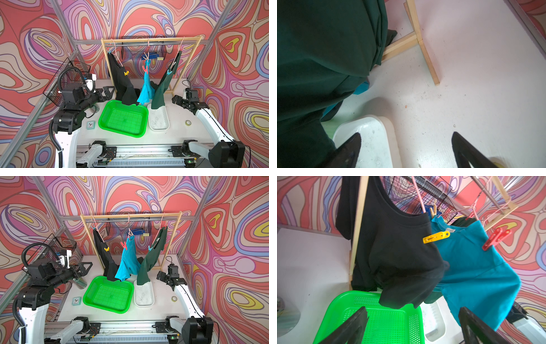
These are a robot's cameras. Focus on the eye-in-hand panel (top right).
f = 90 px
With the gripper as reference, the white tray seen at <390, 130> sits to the left.
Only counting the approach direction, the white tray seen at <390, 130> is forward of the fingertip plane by 0.100 m.
